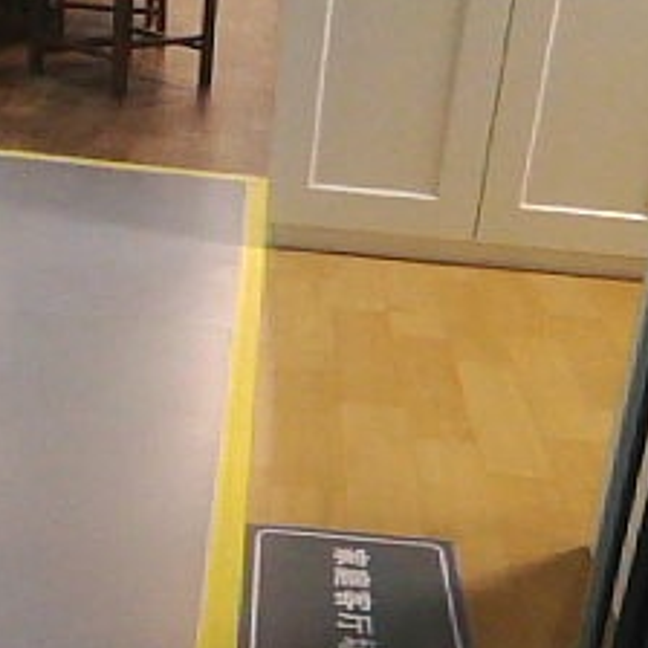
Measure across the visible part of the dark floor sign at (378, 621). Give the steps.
Physical size ≈ 29.7 cm
Endpoints: (246, 611), (466, 628)
Size in the image = √((466 − 246)² + (628 − 611)²) = 221 px
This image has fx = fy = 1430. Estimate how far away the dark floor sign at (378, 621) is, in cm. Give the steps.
Distance = focal length × physical size / size in the image = 1430 × 29.7 / 221 = 192.2 cm
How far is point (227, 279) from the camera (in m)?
3.14
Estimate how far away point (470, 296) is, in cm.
322.7
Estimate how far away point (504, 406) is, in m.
2.65
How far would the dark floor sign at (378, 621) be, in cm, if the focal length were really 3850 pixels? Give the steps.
Distance = focal length × physical size / size in the image = 3850 × 29.7 / 221 = 517.4 cm
